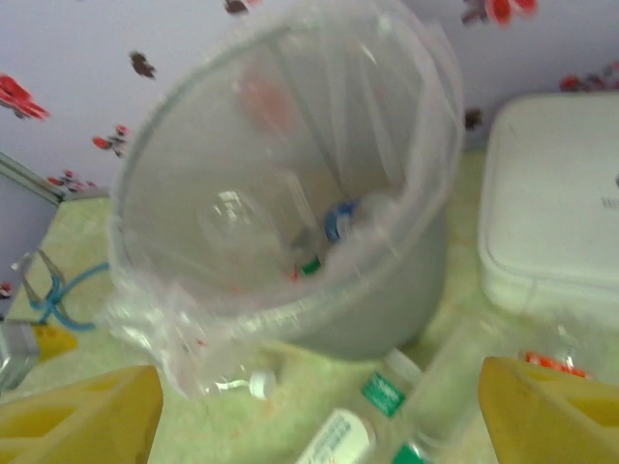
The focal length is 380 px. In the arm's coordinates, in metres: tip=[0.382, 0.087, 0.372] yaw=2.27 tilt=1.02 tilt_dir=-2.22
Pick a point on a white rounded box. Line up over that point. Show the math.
White rounded box: pixel (551, 193)
Spot straight below the gripper: (441, 439)
Gap right in the picture ≈ 0.151 m
Gap up in the picture ≈ 0.203 m
Picture right, in the arm's axes = (cos(yaw), sin(yaw)) = (cos(2.27), sin(2.27)) = (-0.644, 0.765)
Picture up, in the arm's axes = (-sin(yaw), cos(yaw)) = (-0.765, -0.644)
Move = gap right × picture right + gap up × picture up = 0.151 × (-0.644, 0.765) + 0.203 × (-0.765, -0.644) = (-0.253, -0.015) m
Goal = tip + move = (0.382, 0.087) + (-0.253, -0.015) = (0.129, 0.072) m
Distance to move = √((-0.253)² + (-0.015)²) = 0.253 m
Lined up already (within 0.02 m)? 0.253 ≥ 0.02, so no
